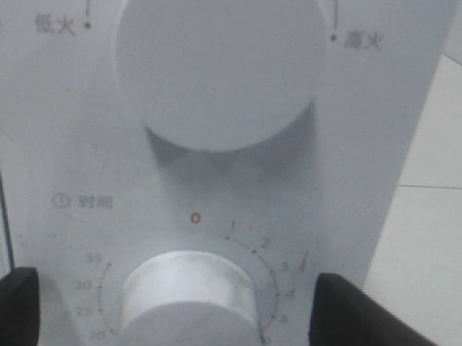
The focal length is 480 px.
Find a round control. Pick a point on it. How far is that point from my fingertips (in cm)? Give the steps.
Where the fingertips would meet: at (181, 303), depth ≈ 12.0 cm
Round control: at (220, 49), depth ≈ 8.1 cm
Ahead = object depth - fingertip depth = 8.1 - 12.0 = -3.9 cm
Right of the fingertips ≈ 0.7 cm
Down from the fingertips ≈ -5.3 cm
Distance = √(ahead² + right² + down²) = √((-3.9)² + 0.7² + (-5.3)²) = 6.6 cm
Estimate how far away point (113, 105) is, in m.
0.10
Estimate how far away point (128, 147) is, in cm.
10.8
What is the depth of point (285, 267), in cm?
12.5
